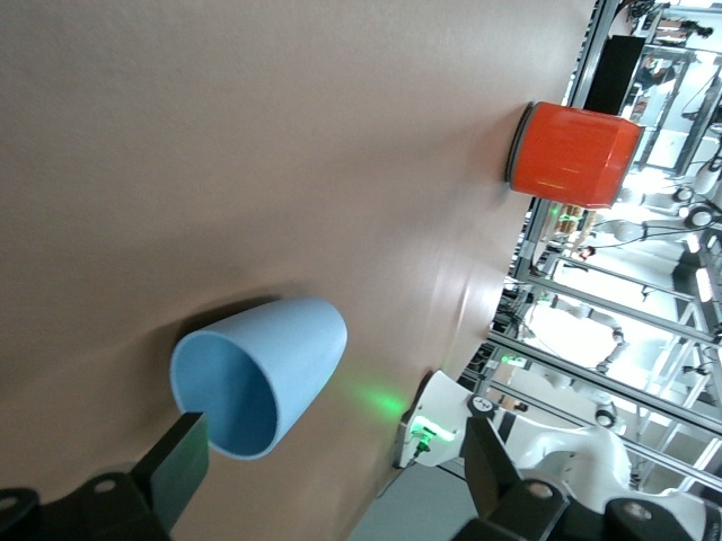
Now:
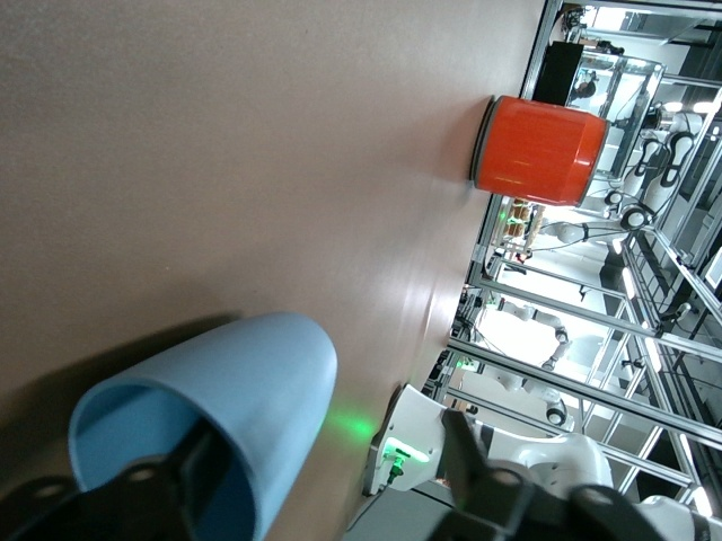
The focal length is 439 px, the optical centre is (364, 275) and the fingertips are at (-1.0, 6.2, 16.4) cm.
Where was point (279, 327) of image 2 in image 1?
[303, 308]
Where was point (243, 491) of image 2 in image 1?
[270, 411]
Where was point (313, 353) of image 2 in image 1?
[326, 327]
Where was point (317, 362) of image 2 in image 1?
[329, 333]
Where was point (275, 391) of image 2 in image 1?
[295, 347]
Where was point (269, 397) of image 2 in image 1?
[291, 351]
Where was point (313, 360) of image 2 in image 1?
[326, 331]
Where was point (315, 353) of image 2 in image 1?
[328, 327]
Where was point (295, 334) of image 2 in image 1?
[314, 313]
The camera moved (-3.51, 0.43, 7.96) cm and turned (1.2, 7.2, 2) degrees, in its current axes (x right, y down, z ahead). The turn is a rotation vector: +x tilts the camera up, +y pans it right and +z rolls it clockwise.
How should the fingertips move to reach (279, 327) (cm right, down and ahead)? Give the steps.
Match in image 1: (303, 308)
Lens distortion: small
With the camera's turn undone = (303, 308) rotated by (-1.2, -7.2, -2) degrees = (247, 321)
Parallax in x = 247 − 279 = -32 px
Pixels from centre = 247 − 364 = -117 px
Depth = (focal length × move right − pixels from centre × move ahead) ÷ parallax = (439 × (-3.51) − (-117) × 7.96) ÷ (-32) = (-1540.89 − (-931.32)) ÷ (-32) = -609.57 ÷ (-32) = 19.0 cm
Right of the camera = (x − centre x) × depth ÷ focal length = (279 − 364) × 19.0 ÷ 439 = -3.7 cm
Down from the camera = (y − centre y) × depth ÷ focal length = (327 − 275) × 19.0 ÷ 439 = 2.3 cm
Offset = (right, down, depth) − fingertips = (-3.7, 2.3, 19.0) − (-1.0, 6.2, 16.4) = (-2.7, -3.9, 2.6) cm
Would closing now pinch that exact spot? no
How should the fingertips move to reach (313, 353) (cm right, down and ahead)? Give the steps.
Match in image 1: (326, 327)
Lens distortion: small
With the camera's turn undone = (326, 327) rotated by (-1.2, -7.2, -2) degrees = (271, 340)
Parallax in x = 271 − 313 = -42 px
Pixels from centre = 271 − 364 = -93 px
Depth = (focal length × move right − pixels from centre × move ahead) ÷ parallax = (439 × (-3.51) − (-93) × 7.96) ÷ (-42) = (-1540.89 − (-740.28)) ÷ (-42) = -800.61 ÷ (-42) = 19.1 cm
Right of the camera = (x − centre x) × depth ÷ focal length = (313 − 364) × 19.1 ÷ 439 = -2.2 cm
Down from the camera = (y − centre y) × depth ÷ focal length = (353 − 275) × 19.1 ÷ 439 = 3.4 cm
Offset = (right, down, depth) − fingertips = (-2.2, 3.4, 19.1) − (-1.0, 6.2, 16.4) = (-1.2, -2.8, 2.7) cm
Would closing now pinch that exact spot? no
